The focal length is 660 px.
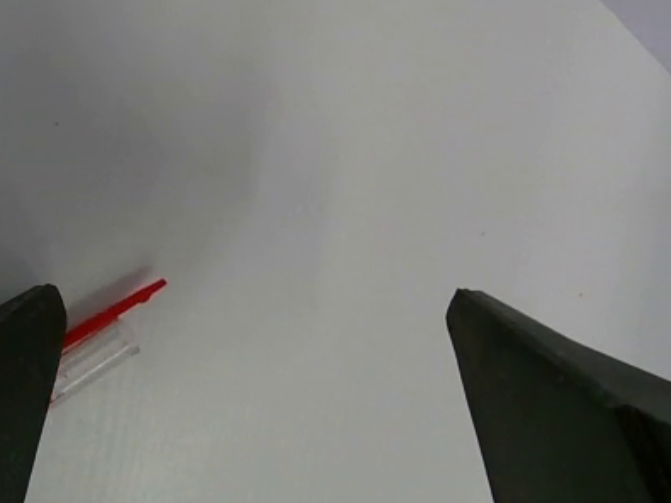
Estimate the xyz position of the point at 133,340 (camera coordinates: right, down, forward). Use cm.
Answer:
(-5.1, 2.3, 16.5)

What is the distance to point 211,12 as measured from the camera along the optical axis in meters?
0.165

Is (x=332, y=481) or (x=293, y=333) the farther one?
(x=332, y=481)

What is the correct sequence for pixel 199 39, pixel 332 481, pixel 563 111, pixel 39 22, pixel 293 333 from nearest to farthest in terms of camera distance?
pixel 39 22
pixel 199 39
pixel 293 333
pixel 332 481
pixel 563 111

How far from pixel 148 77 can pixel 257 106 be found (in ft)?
0.117

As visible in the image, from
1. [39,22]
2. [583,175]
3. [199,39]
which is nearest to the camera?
[39,22]

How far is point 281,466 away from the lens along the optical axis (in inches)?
8.46

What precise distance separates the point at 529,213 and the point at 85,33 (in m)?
0.226

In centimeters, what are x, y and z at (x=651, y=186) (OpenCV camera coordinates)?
(19.4, -4.1, 42.5)

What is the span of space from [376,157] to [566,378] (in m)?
0.135

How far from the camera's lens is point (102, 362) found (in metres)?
0.160

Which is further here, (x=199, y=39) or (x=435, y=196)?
(x=435, y=196)

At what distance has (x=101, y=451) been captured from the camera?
16.4 centimetres

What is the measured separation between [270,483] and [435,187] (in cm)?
12.1

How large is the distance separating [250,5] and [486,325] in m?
0.104

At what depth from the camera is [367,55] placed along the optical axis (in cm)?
21.2

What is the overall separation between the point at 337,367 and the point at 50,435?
10.2 centimetres

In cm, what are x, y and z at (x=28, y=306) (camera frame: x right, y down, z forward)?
(-6.0, 1.1, 12.5)

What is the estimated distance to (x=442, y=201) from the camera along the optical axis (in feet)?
0.846

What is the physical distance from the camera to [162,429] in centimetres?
17.7

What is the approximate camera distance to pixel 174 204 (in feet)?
0.548

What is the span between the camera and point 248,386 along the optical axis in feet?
0.651

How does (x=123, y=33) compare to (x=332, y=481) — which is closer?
(x=123, y=33)
